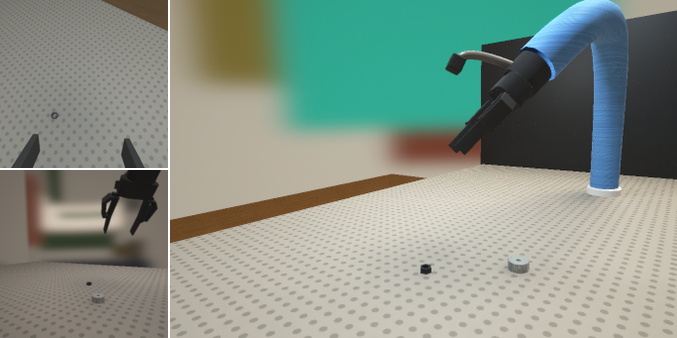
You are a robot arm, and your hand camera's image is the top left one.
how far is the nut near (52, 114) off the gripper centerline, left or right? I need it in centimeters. 8.1 centimeters left.
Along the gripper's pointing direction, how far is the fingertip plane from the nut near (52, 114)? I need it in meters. About 0.167 meters.
